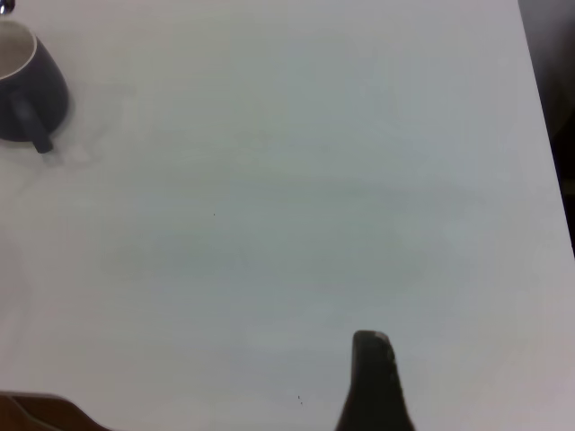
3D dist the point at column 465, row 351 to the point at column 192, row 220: 0.276m
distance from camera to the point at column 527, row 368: 0.469m
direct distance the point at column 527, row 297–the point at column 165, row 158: 0.374m
